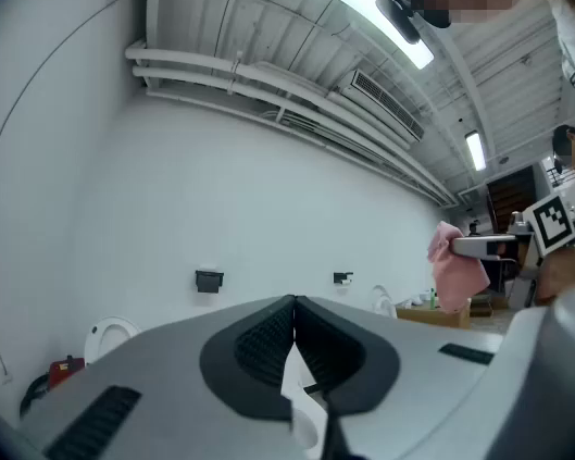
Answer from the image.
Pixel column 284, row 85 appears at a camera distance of 106.9 centimeters.
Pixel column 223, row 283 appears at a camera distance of 107.6 centimeters.
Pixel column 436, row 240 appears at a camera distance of 22.4 centimeters.
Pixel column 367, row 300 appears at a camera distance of 159.8 centimeters.
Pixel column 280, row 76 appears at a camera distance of 104.4 centimeters.
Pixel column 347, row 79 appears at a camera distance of 111.7 centimeters.
